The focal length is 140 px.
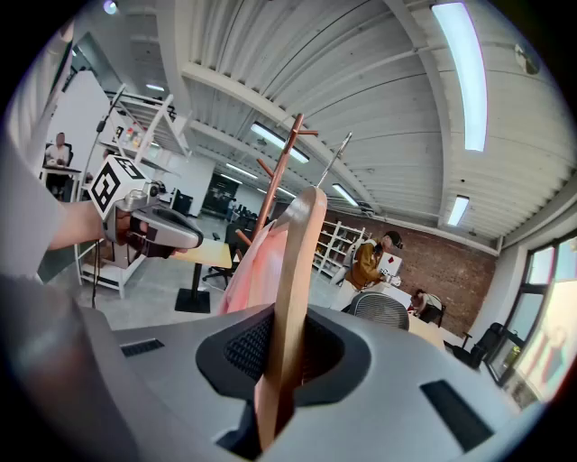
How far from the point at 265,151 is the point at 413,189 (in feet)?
11.992

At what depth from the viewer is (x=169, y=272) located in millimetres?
1608

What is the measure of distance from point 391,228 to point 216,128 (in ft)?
18.845

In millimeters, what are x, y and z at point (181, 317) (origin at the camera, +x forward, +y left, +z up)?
(1082, 1133, -887)

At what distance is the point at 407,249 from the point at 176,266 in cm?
546.3

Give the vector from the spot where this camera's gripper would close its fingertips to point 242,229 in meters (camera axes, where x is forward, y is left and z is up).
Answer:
(1.673, 0.610, 0.102)

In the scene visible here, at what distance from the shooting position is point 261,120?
2082 mm

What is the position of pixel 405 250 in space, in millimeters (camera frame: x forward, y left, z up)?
(3253, -3403, -500)

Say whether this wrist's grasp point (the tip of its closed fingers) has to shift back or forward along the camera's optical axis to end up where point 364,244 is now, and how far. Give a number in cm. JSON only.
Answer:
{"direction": "forward", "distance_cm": 147.6}

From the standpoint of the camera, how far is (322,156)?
235.4cm

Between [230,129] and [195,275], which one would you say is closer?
[195,275]

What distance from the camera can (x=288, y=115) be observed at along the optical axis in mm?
1698

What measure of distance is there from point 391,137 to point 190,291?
3402 millimetres

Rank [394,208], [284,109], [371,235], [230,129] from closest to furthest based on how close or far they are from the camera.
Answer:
[284,109] → [230,129] → [394,208] → [371,235]

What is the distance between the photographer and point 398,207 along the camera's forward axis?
3.178 metres

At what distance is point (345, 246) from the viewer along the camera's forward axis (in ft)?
14.989

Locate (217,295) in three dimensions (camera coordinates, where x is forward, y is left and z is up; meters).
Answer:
(1.697, 1.001, -0.877)

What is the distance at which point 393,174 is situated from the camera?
6.864 ft

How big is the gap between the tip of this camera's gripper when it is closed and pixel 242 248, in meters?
1.884

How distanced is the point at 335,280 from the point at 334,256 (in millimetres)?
3075

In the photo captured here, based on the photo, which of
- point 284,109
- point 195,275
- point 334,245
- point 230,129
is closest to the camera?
point 195,275

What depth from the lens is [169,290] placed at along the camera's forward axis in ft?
4.363

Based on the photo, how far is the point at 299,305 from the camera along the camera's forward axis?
8.0cm

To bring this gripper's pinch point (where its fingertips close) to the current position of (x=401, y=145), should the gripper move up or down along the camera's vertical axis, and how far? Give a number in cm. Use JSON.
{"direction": "up", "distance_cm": 127.4}

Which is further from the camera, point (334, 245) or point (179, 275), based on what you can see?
point (334, 245)

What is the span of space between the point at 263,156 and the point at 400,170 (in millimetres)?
3352

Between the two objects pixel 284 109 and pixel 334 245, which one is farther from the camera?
pixel 334 245
